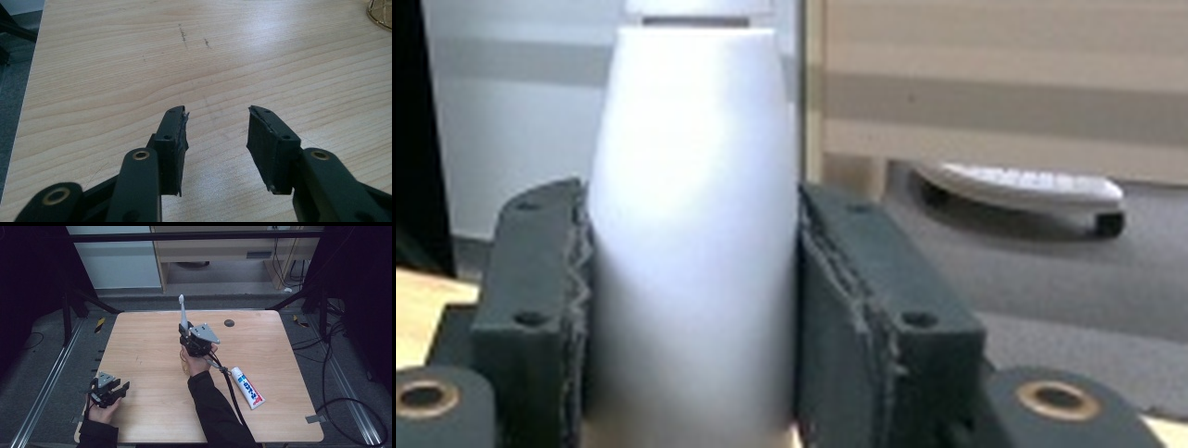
1. Depth reading at the fat white handle at column 685, row 388?
[a] 17 centimetres [b] 9 centimetres [c] 29 centimetres [d] 5 centimetres
b
2. Please identify which of the spot at column 590, row 141 and the spot at column 692, row 261 is nearest the camera.
[a] the spot at column 590, row 141 [b] the spot at column 692, row 261
b
3. Distance of the spot at column 549, row 137 from the lens?
[a] 282 centimetres [b] 42 centimetres [c] 79 centimetres [d] 150 centimetres
d
4. I'd like the distance from the camera to the spot at column 1173, row 26.
[a] 81 centimetres [b] 201 centimetres [c] 52 centimetres [d] 128 centimetres
d
5. Straight-line distance, the spot at column 533, row 363 to the spot at column 918, row 314?
[a] 6 centimetres [b] 3 centimetres [c] 2 centimetres [d] 1 centimetre
b
